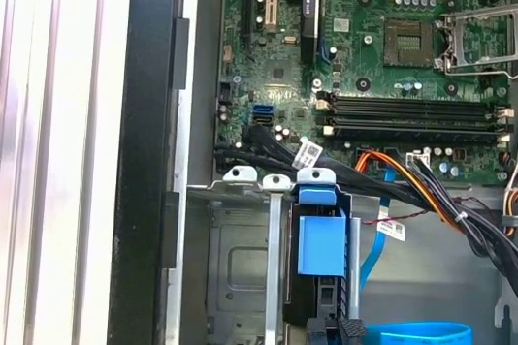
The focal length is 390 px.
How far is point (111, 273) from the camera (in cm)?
15.2
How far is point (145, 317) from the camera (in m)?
0.151
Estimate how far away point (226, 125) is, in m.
0.313
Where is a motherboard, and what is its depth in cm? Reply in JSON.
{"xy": [337, 39], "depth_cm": 32.5}
